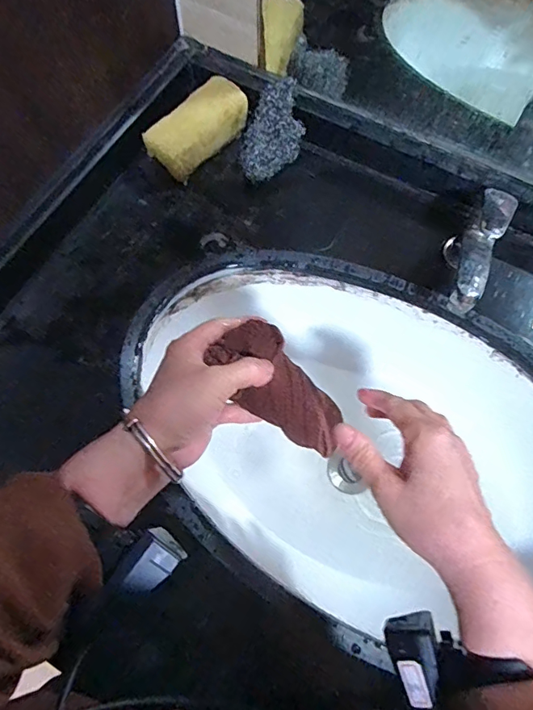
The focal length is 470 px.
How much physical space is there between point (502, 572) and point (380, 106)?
44.8cm

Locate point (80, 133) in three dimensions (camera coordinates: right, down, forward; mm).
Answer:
(-188, -224, 474)

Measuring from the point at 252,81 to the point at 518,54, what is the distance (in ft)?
1.553

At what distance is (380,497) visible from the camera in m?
0.297

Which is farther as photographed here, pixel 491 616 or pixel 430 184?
pixel 430 184

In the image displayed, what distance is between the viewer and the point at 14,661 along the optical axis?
261mm

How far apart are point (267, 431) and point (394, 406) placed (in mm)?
276

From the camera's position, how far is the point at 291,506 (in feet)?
1.816

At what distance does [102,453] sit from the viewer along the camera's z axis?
28.7cm

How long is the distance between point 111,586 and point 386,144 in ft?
1.568

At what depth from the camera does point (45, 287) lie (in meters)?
0.499

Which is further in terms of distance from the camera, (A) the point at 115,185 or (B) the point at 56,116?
(A) the point at 115,185

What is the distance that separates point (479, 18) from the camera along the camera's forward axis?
2.295 feet

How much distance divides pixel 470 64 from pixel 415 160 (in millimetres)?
398

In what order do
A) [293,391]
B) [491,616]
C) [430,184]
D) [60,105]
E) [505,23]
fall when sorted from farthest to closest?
[505,23]
[430,184]
[60,105]
[293,391]
[491,616]

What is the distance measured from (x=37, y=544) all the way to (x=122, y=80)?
0.458 m

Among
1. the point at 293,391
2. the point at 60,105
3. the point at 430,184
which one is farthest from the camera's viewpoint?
the point at 430,184

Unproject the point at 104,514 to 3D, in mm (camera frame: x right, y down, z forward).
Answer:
(-98, 97, 285)

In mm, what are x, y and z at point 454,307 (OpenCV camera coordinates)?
(161, -41, 404)

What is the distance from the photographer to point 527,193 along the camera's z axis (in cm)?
46.6

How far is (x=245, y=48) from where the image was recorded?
0.512 meters

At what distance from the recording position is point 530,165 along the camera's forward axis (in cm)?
45.2

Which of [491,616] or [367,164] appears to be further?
[367,164]
